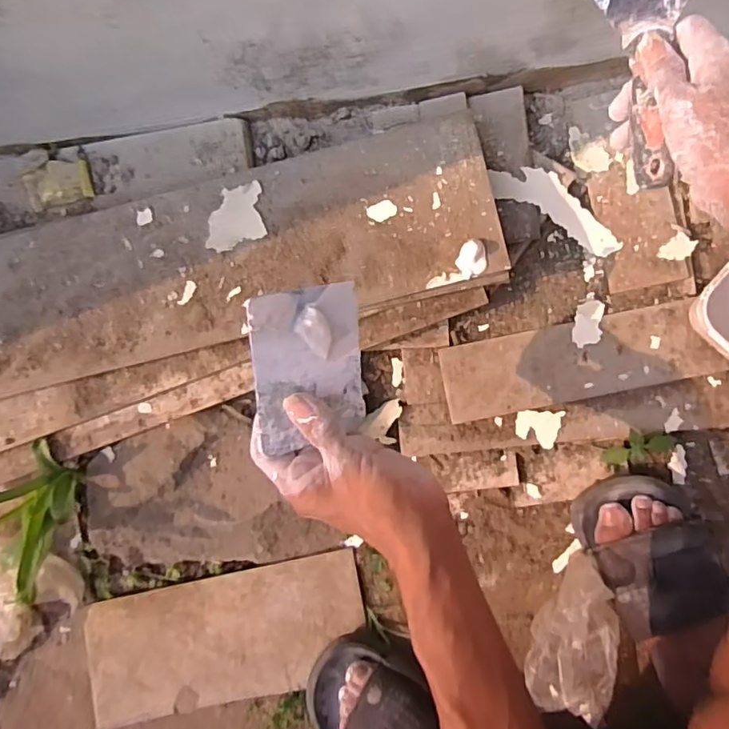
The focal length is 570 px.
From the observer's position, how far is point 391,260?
49.4 cm

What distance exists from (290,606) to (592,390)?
39.2 cm

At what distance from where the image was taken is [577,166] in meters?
0.529

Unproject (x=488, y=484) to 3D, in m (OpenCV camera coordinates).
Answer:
(0.129, 0.122, 0.567)

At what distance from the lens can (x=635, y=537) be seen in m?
0.496

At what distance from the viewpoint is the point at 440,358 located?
547mm

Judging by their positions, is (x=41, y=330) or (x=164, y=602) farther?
(x=164, y=602)

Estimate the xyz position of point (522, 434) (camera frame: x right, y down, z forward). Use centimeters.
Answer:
(15.7, 6.8, 53.8)

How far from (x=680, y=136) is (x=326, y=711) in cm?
61.2

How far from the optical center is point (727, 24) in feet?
1.451

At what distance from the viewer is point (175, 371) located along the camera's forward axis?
0.569 m

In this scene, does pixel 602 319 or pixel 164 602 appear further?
pixel 164 602

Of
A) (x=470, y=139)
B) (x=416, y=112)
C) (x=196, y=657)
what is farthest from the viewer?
(x=196, y=657)

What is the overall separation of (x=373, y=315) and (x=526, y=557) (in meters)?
0.291

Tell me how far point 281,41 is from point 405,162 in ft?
0.451

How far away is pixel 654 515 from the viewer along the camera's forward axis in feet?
1.646

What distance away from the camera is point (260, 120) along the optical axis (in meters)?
0.583

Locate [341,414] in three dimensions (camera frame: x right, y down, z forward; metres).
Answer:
(-0.013, 0.034, 0.404)

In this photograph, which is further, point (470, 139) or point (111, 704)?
point (111, 704)

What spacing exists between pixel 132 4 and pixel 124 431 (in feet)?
1.218

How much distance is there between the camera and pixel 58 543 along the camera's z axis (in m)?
0.666

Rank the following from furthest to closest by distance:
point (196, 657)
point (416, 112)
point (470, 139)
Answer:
point (196, 657) → point (416, 112) → point (470, 139)

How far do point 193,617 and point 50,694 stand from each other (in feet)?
0.690
